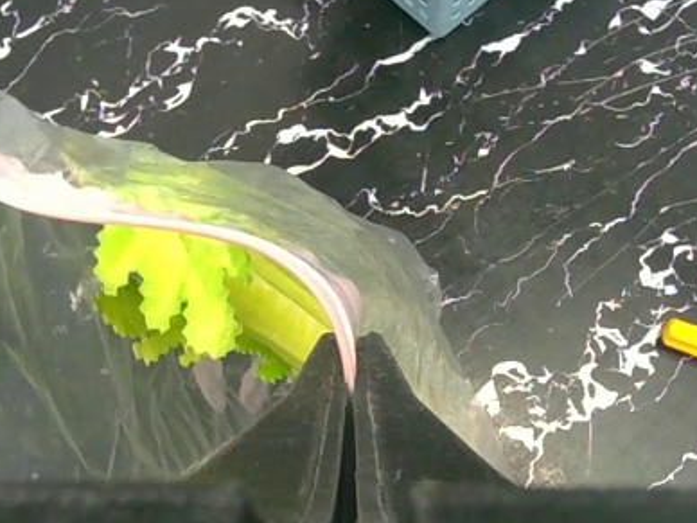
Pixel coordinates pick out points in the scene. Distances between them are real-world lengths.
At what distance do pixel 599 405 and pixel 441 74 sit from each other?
24.5 cm

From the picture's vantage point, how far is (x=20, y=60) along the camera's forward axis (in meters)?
0.577

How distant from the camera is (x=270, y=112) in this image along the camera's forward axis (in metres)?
0.545

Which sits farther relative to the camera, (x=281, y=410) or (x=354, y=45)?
(x=354, y=45)

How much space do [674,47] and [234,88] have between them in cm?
31.0

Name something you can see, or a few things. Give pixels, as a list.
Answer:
- bag [29, 383]
- leek [182, 293]

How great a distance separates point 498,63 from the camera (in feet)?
1.776

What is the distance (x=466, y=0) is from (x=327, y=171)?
0.491 feet

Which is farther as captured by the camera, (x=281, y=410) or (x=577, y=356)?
(x=577, y=356)

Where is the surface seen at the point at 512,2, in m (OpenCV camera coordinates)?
(0.119, -0.186, 0.555)

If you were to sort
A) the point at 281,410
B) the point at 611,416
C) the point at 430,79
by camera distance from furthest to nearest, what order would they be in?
the point at 430,79 → the point at 611,416 → the point at 281,410

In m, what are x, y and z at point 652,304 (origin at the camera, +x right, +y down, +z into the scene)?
(0.189, 0.027, 0.481)

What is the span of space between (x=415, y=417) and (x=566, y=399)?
15.45 inches

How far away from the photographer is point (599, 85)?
0.529 meters

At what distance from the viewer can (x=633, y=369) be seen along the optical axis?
0.470m

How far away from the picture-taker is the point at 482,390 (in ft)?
1.554

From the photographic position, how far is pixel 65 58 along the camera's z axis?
574 mm

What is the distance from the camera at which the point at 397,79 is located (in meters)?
0.544
